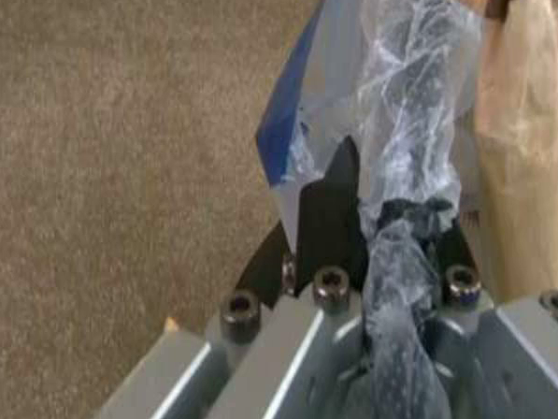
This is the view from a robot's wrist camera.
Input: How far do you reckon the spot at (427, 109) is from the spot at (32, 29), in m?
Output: 0.431 m
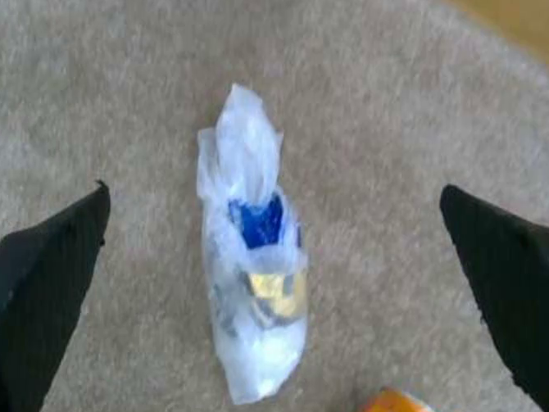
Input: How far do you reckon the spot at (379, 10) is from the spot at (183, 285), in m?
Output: 0.334 m
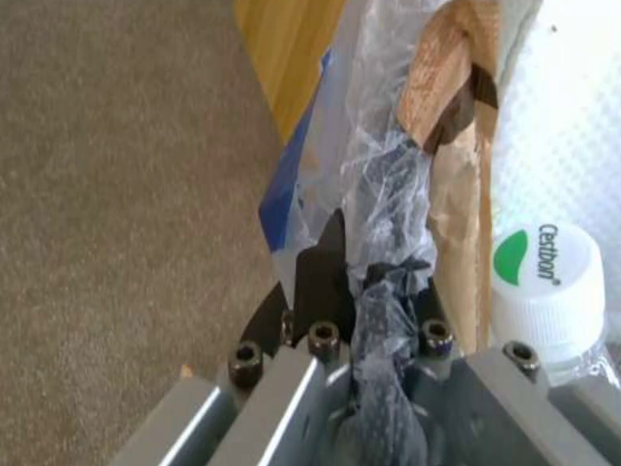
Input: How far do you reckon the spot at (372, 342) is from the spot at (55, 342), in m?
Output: 0.372 m
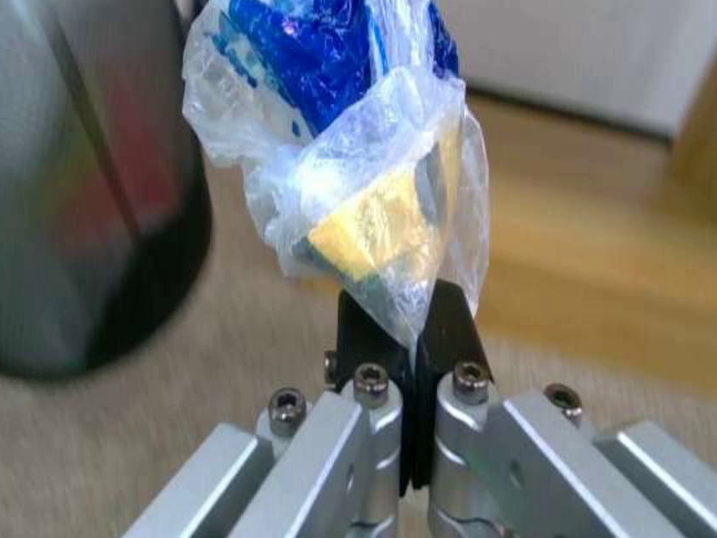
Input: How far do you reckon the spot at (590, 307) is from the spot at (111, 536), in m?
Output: 0.476 m
